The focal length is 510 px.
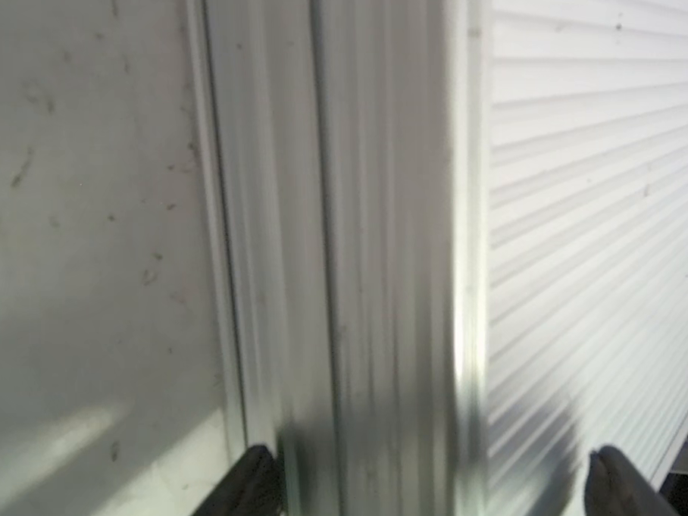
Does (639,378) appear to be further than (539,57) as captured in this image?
Yes

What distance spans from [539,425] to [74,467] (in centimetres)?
8.1

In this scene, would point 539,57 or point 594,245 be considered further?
point 594,245

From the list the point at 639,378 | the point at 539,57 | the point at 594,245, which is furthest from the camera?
the point at 639,378

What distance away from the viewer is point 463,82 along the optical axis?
0.056 metres

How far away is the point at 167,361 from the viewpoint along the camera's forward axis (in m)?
0.111

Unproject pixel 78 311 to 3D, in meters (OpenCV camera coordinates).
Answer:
(-0.043, 0.007, 0.099)

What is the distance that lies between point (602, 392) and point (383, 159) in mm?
73

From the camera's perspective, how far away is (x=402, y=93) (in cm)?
5.9

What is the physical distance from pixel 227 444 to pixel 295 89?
80 millimetres

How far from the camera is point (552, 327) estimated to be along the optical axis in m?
0.083

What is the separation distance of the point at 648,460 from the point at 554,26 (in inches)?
4.90

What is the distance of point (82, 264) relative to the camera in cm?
9.7

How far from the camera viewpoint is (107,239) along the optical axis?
9.9 cm

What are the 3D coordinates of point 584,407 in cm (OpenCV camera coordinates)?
(4.7, 2.7, 9.7)

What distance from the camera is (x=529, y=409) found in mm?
82

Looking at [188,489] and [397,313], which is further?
[188,489]

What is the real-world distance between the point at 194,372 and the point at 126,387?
0.012m

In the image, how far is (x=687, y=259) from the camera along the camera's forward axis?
0.448ft

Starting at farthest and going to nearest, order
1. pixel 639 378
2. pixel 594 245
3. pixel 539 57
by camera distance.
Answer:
pixel 639 378, pixel 594 245, pixel 539 57

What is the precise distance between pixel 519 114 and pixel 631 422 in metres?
0.092

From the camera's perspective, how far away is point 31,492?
0.101 meters

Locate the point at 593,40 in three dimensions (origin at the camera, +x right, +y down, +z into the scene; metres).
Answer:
(0.037, -0.030, 0.068)
